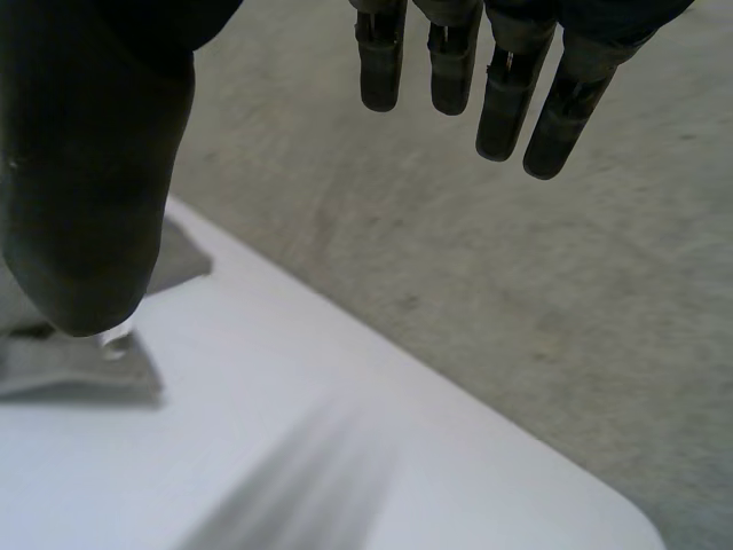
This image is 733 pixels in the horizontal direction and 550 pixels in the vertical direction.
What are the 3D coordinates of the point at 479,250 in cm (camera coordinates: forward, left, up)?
(65.0, -16.8, 3.0)

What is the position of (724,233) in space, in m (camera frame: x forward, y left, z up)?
(0.552, -0.447, 0.047)

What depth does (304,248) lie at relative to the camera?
29.05 inches

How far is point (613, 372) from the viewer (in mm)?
617

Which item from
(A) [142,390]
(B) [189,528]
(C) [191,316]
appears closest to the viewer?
(B) [189,528]

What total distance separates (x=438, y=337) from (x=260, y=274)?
290mm

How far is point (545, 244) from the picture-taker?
0.621 metres

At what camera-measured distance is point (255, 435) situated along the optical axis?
39.9 centimetres

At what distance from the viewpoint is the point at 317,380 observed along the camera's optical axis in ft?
1.708

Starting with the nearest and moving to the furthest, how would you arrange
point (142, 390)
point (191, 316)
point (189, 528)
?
point (189, 528)
point (142, 390)
point (191, 316)

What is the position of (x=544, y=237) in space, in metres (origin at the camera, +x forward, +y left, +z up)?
(0.620, -0.251, 0.046)

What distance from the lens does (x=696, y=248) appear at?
56.4 cm

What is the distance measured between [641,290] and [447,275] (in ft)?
0.842

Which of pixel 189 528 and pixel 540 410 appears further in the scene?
pixel 540 410

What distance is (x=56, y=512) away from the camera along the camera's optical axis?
270mm

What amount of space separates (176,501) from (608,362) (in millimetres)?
561

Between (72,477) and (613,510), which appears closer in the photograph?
(72,477)

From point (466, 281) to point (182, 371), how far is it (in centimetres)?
40.7

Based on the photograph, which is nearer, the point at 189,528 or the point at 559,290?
the point at 189,528

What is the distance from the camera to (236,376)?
0.462 metres

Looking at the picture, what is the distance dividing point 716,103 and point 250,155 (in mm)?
644

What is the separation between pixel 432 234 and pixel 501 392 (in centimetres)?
25.7

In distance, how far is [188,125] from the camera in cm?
77.4
